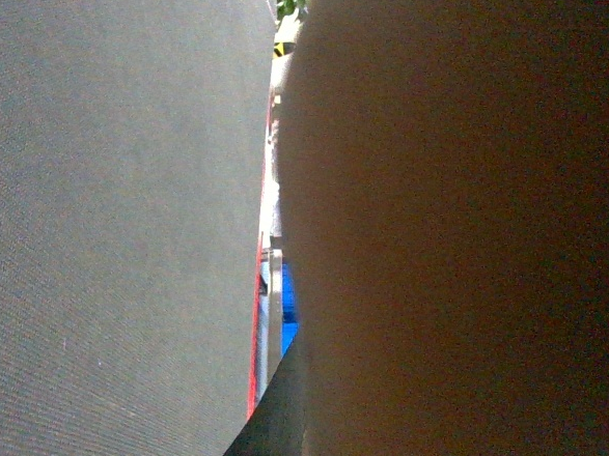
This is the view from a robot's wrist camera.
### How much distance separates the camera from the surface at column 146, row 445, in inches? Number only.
11.5

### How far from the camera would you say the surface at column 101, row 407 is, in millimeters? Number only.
249

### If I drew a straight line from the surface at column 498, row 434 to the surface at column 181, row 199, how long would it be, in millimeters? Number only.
397

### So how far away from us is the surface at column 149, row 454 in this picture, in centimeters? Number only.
29.3

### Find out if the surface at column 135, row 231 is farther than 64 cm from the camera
No

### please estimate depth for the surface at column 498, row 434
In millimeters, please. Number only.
39

